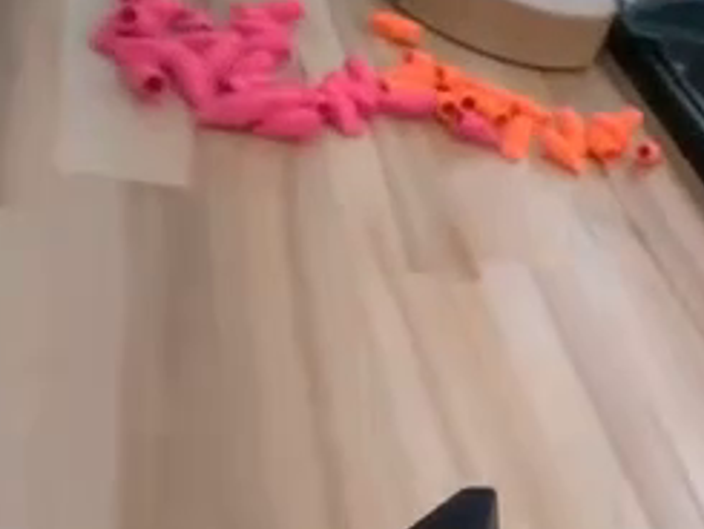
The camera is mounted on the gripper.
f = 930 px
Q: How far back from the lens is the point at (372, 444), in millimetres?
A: 257 millimetres
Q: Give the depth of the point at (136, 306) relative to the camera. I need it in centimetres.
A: 27.7 centimetres
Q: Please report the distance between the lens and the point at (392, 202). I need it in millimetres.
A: 358 millimetres
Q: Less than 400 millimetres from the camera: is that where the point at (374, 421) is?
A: yes
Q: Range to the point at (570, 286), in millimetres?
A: 346 millimetres
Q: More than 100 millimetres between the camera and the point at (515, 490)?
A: yes
